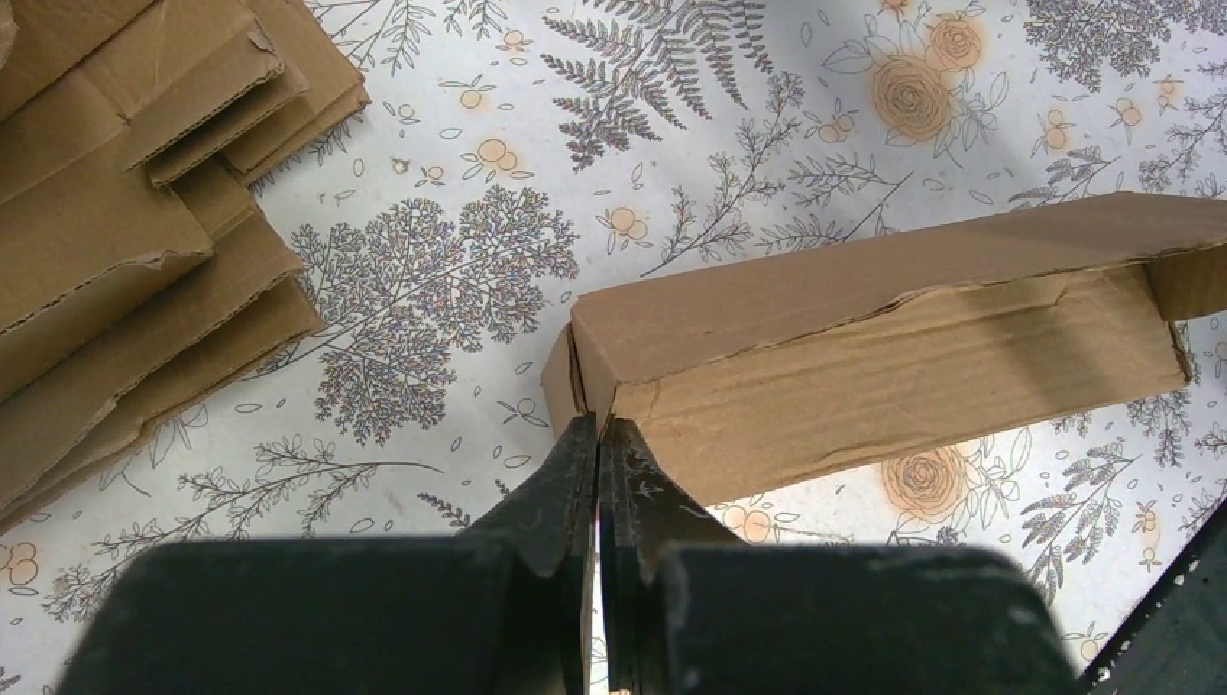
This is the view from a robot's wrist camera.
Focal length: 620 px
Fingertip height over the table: 4 inches
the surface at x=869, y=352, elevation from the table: 4 inches
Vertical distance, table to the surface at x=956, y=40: 0 inches
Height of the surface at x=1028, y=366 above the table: 4 inches
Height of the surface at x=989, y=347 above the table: 4 inches
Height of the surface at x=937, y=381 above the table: 4 inches
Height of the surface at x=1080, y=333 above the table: 4 inches
